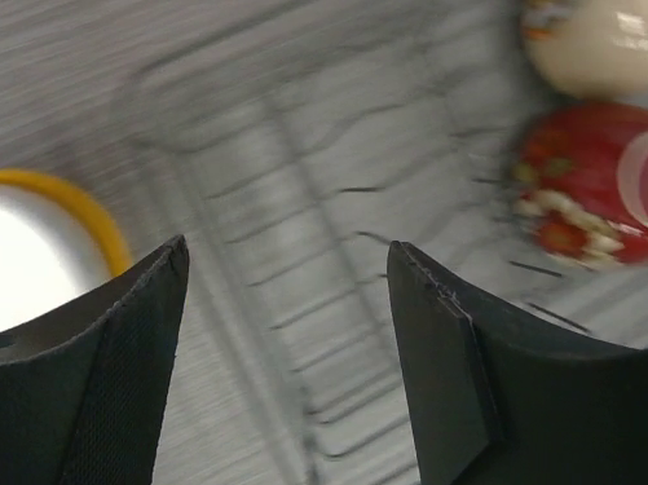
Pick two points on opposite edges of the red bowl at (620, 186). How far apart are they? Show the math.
Actual size ≈ 10.3 cm
Opposite edges: (615, 102), (615, 265)
Size in pixels = 265 - 102 = 163 px
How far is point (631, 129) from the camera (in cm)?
29.8
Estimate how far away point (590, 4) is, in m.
0.300
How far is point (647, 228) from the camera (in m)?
0.284
